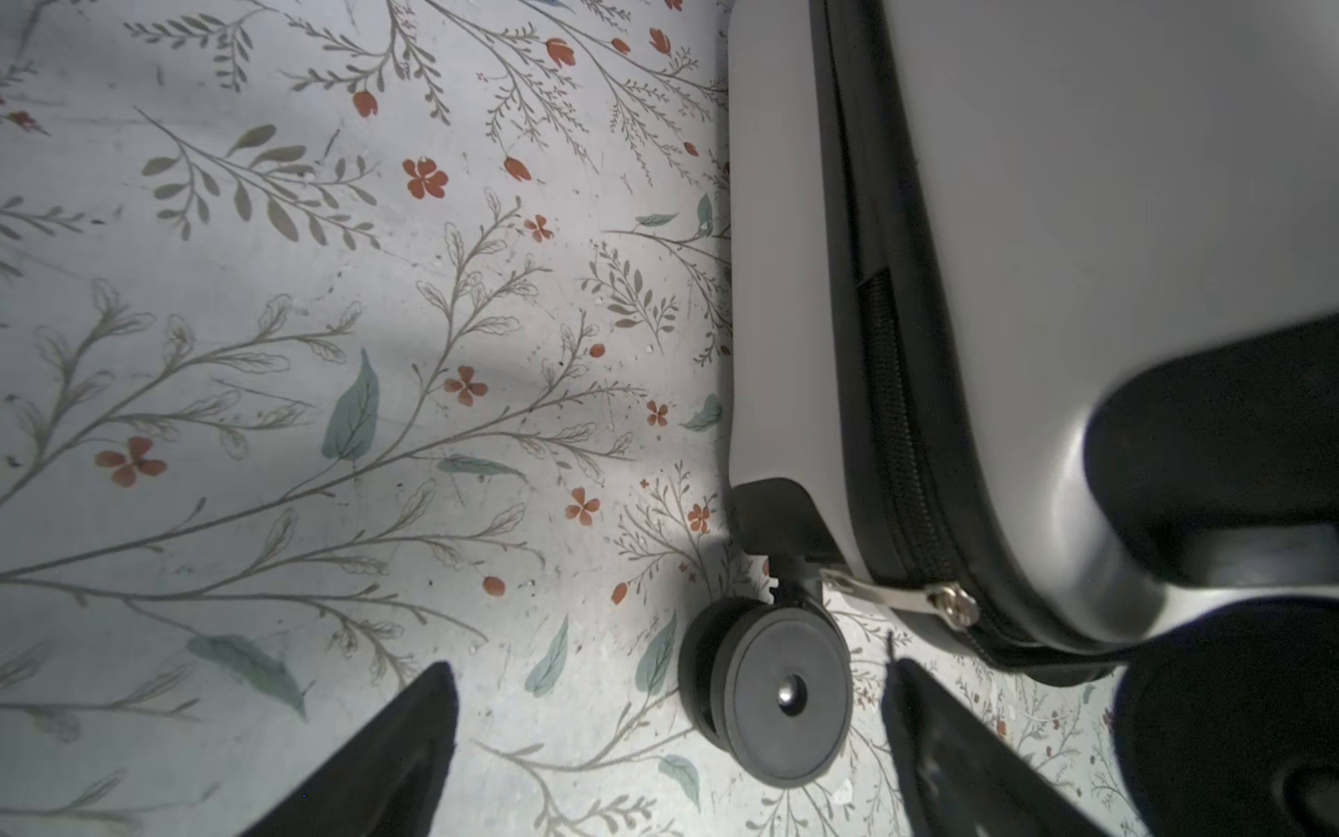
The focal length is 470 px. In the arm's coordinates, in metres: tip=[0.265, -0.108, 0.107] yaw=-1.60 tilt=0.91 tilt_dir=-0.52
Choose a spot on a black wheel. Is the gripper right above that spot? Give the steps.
Black wheel: pixel (783, 658)
Spot straight below the gripper: (530, 641)
Error right in the image ≈ 0.081 m
Error up in the image ≈ -0.007 m
Image right, in the arm's axes = (cos(yaw), sin(yaw)) = (cos(-1.60), sin(-1.60)) = (-0.029, -1.000)
Image up, in the arm's axes = (-sin(yaw), cos(yaw)) = (1.000, -0.029)
Move = error right · image right + error up · image up = 0.081 · (-0.029, -1.000) + (-0.007) · (1.000, -0.029) = (-0.009, -0.081) m
Goal = tip + move = (0.265, -0.108) + (-0.009, -0.081) = (0.256, -0.189) m
Distance to move = √((-0.009)² + (-0.081)²) = 0.081 m
Lined up (within 0.02 m)? 0.081 ≥ 0.02, so no
